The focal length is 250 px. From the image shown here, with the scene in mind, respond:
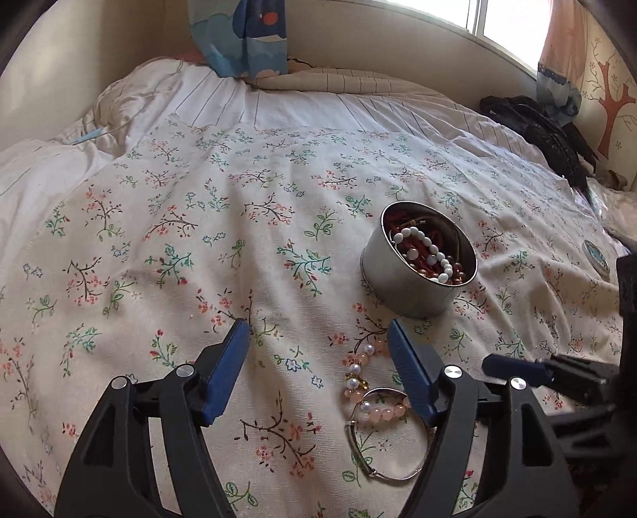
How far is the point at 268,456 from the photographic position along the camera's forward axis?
0.109 m

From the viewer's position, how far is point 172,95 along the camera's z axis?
39.5 centimetres

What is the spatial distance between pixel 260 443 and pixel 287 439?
17 mm

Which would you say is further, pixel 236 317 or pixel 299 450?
pixel 236 317

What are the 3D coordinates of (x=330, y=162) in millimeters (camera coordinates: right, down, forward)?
(20, -141, 339)

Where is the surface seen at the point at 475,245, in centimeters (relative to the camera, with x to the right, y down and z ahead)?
(19.3, -1.7, 25.2)

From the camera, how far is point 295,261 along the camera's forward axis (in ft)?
0.657

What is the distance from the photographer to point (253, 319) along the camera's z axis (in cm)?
16.5

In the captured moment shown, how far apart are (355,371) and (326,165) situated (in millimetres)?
274

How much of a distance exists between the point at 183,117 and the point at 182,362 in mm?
502

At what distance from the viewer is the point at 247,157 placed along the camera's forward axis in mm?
354

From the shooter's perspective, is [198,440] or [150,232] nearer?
[198,440]

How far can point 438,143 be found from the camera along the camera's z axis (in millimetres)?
495

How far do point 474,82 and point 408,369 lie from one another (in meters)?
1.323

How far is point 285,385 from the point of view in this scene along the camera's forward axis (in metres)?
0.131

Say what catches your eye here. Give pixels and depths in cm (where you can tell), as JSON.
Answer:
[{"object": "blue patterned curtain", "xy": [242, 36]}, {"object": "small round lid", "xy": [596, 259]}, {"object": "bright window", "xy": [497, 20]}, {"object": "white striped duvet", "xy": [239, 99], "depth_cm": 52.7}, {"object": "white bead bracelet", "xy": [424, 249]}, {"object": "dark garment", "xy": [545, 131]}]

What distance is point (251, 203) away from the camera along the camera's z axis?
0.245 m

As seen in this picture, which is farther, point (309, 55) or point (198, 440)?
point (309, 55)
